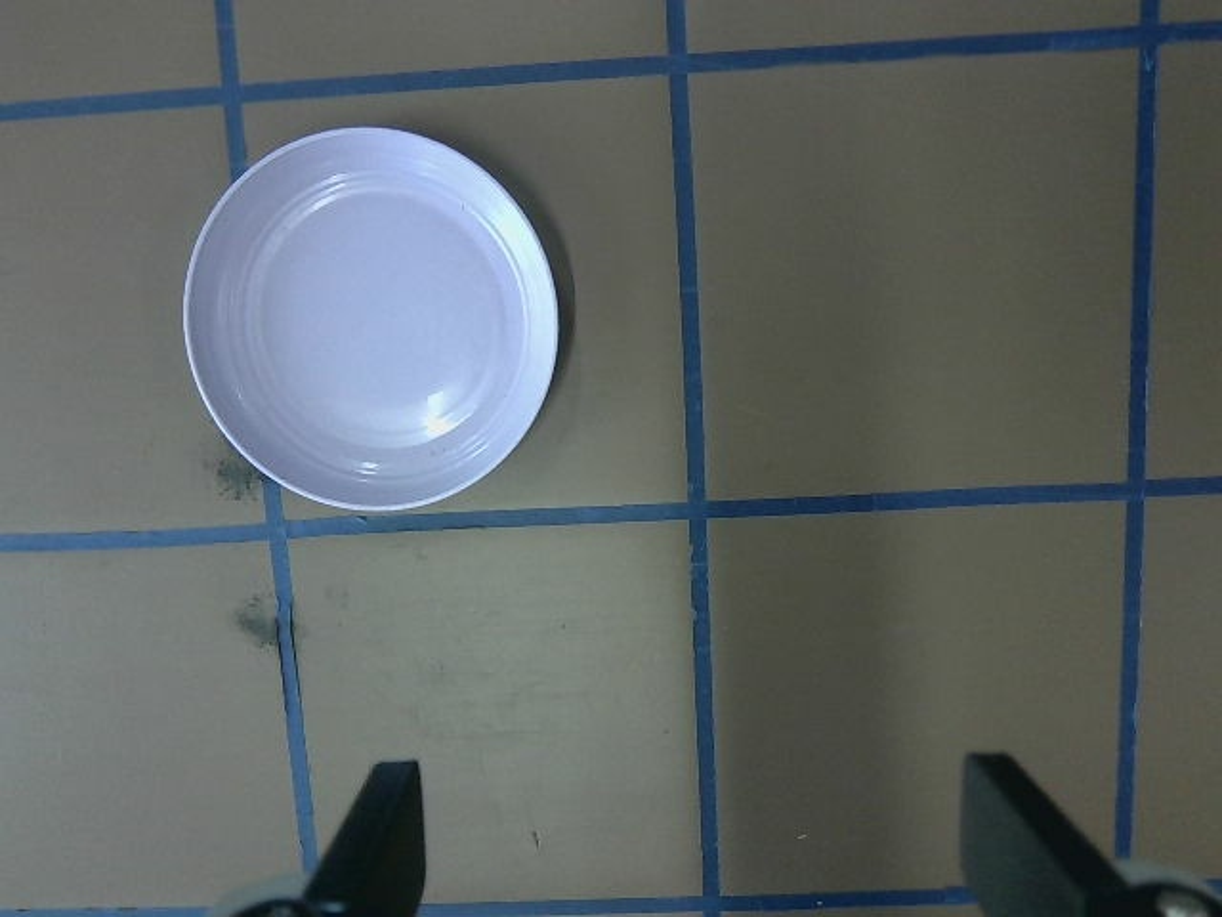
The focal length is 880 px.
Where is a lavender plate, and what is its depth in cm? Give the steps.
Pixel: (373, 316)
Endpoints: (370, 128), (370, 511)
Size in pixels = 511 - 128 = 383 px
True size ≈ 20.0 cm
Distance from the camera = focal length * true size / size in pixels = 880 * 20.0 / 383 = 46.0 cm
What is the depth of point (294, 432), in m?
0.489
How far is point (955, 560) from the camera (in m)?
0.494
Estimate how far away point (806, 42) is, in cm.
46.2
